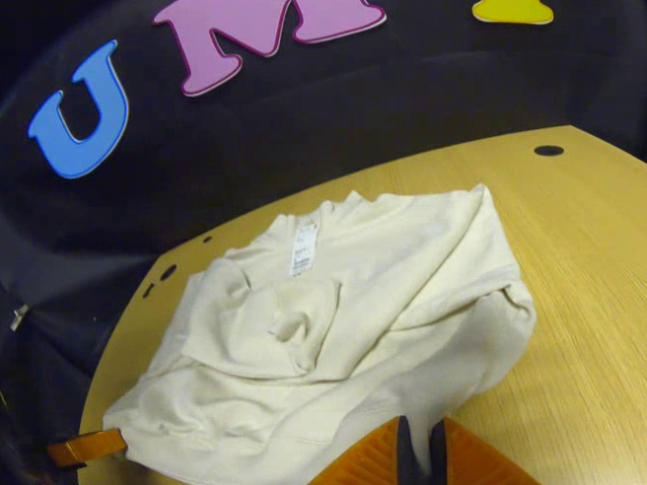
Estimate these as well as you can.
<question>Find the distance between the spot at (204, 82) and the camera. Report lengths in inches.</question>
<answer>It's 18.8 in away.</answer>
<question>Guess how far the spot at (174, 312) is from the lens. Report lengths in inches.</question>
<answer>20.6 in.</answer>
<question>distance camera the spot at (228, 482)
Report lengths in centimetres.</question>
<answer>The depth is 18.0 cm.</answer>
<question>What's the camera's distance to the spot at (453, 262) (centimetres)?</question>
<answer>30.5 cm, roughly.</answer>
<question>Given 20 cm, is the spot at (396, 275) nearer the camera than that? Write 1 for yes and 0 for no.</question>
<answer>0</answer>
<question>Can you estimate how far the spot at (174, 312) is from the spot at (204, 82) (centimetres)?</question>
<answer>It's about 46.6 cm.</answer>
